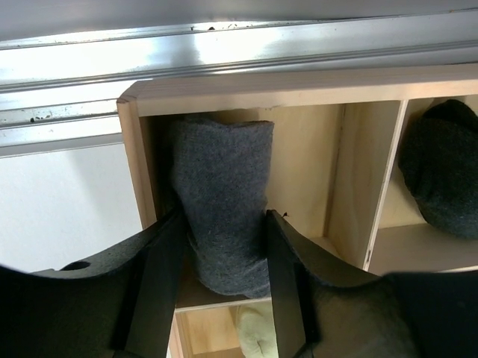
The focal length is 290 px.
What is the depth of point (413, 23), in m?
0.154
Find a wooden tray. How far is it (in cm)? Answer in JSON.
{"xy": [299, 79], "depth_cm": 13.1}
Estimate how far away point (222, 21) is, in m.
0.142
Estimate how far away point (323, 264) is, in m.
0.081
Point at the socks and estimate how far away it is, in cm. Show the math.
Position in the image: (220, 201)
Edge pixels: (182, 205), (265, 207)
Apparent size = sqrt((265 - 182)^2 + (207 - 205)^2) = 83 px
Real size: about 3.7 cm
Distance = focal length * real size / apparent size = 290 * 3.7 / 83 = 12.9 cm
